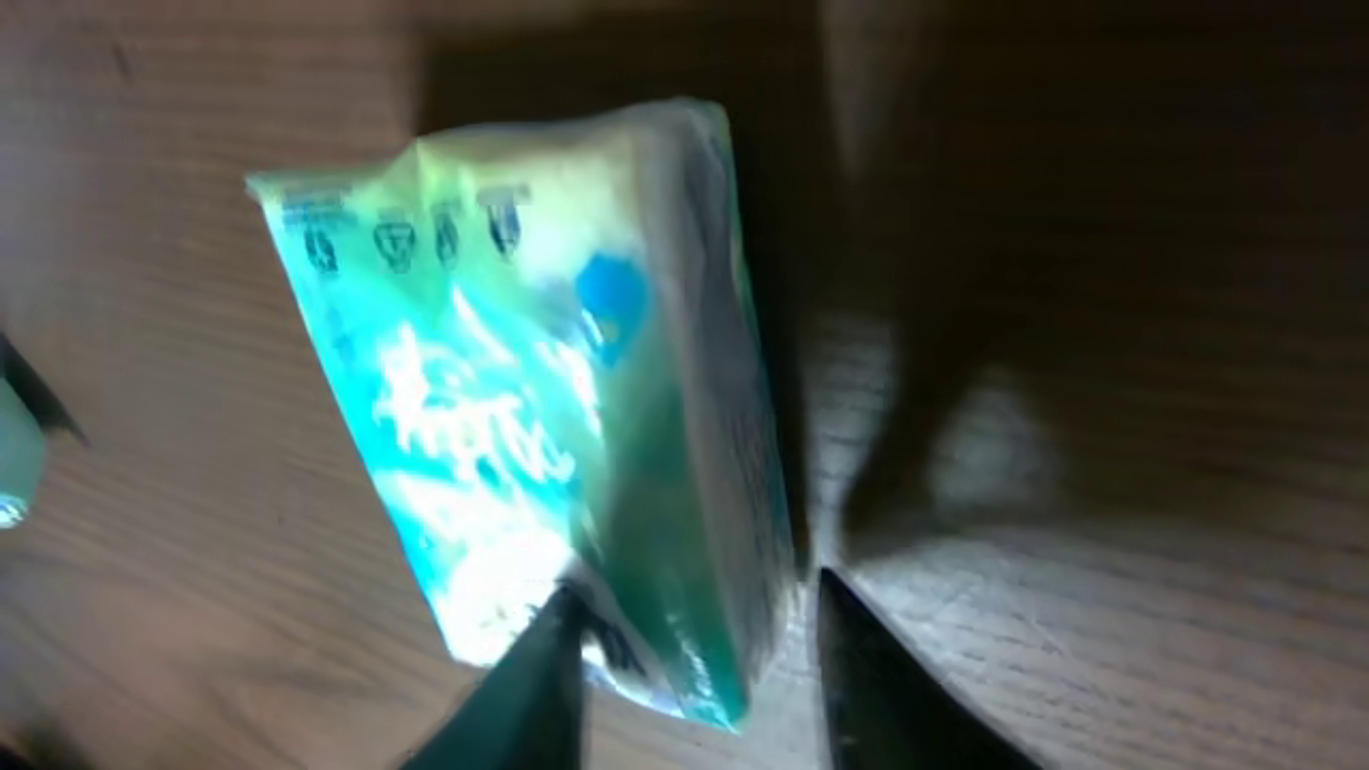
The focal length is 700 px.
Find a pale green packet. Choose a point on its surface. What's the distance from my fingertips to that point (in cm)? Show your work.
Where the fingertips would meet: pixel (676, 637), depth ≈ 9.5 cm
Pale green packet: pixel (516, 268), depth ≈ 6.8 cm
Forward = object depth − fingertip depth = 6.8 − 9.5 = -2.7 cm
Right of the fingertips ≈ -1.6 cm
Down from the fingertips ≈ -4.6 cm
Distance = √(forward² + right² + down²) = √((-2.7)² + (-1.6)² + (-4.6)²) = 5.6 cm
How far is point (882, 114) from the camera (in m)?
0.074
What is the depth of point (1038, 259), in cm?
7.5
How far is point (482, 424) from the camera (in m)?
0.080
